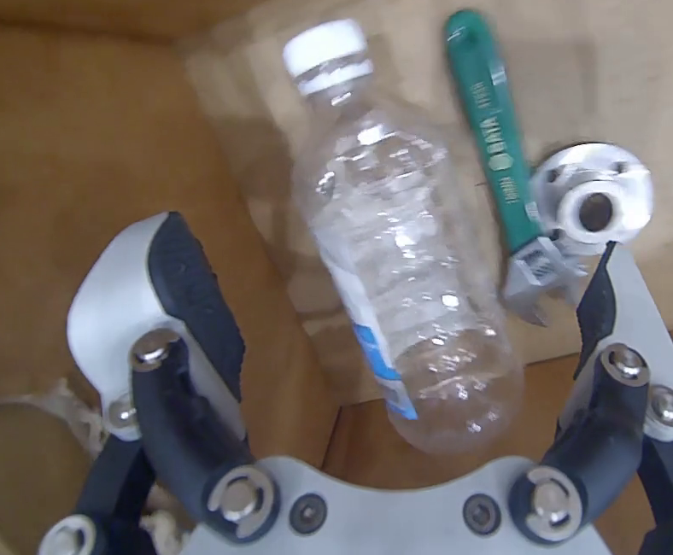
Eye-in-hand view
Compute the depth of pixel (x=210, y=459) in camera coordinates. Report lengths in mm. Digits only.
74
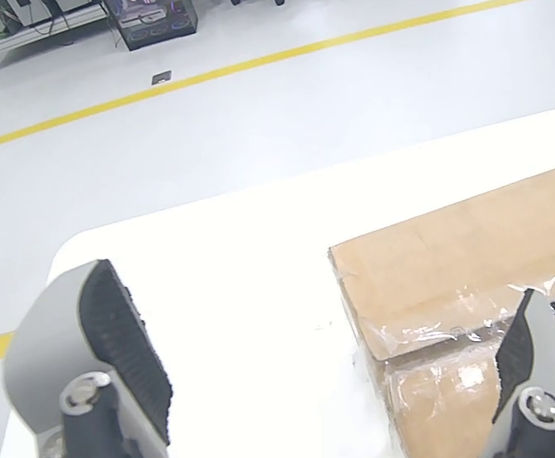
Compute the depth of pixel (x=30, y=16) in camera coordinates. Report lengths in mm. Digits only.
2926
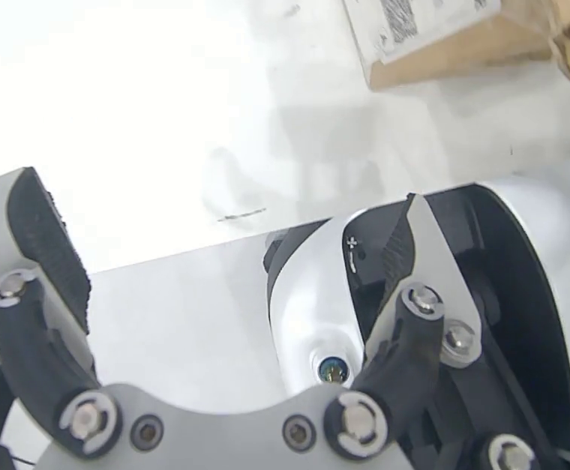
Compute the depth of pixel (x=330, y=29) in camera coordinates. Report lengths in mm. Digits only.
236
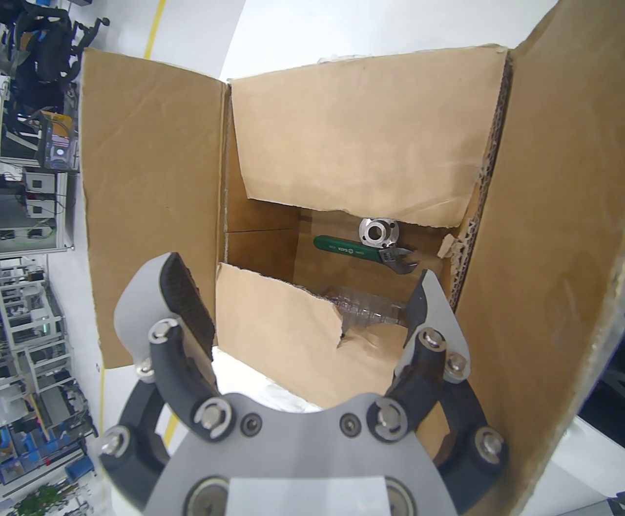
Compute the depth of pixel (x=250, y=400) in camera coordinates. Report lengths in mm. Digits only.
63
